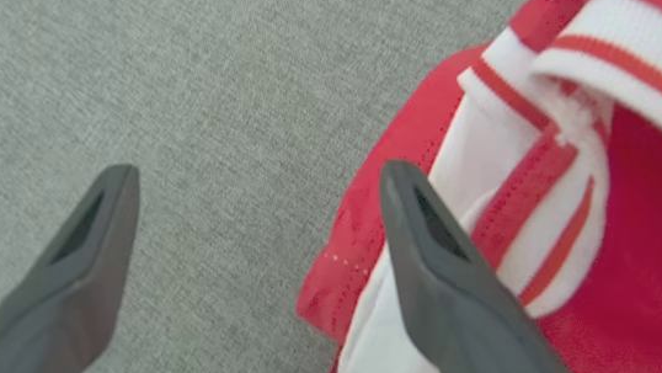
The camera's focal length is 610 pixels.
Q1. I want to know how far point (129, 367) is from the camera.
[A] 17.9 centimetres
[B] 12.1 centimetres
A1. A

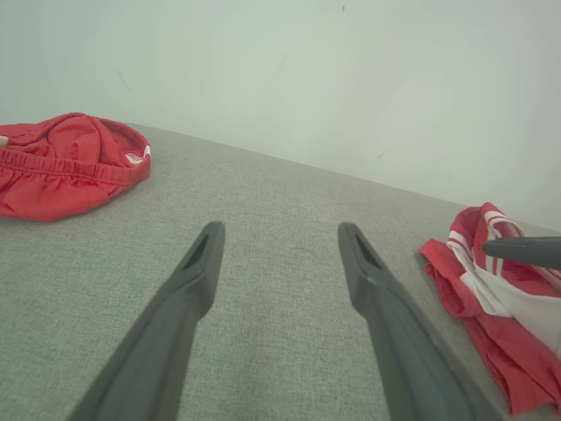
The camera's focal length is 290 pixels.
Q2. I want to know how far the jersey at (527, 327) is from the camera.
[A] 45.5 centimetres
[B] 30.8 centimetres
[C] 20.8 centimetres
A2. C

